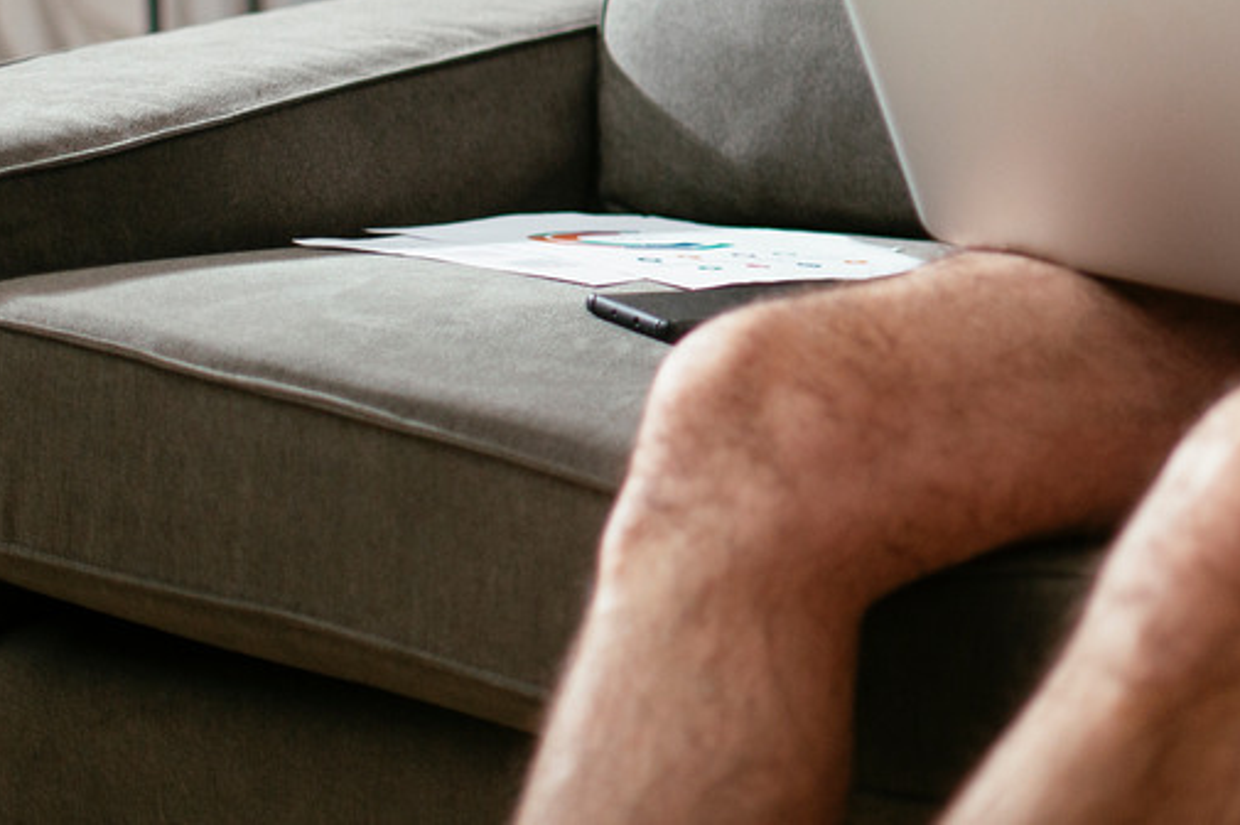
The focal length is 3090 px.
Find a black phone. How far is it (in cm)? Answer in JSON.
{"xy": [686, 305], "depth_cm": 160.7}
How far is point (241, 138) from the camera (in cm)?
182.3
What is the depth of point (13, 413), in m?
1.631
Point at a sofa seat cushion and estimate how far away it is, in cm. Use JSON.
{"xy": [290, 457], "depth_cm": 154.2}
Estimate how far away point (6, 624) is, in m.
1.736
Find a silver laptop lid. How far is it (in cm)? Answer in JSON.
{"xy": [1157, 57], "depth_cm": 132.0}
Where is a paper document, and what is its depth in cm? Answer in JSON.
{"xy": [632, 249], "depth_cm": 181.1}
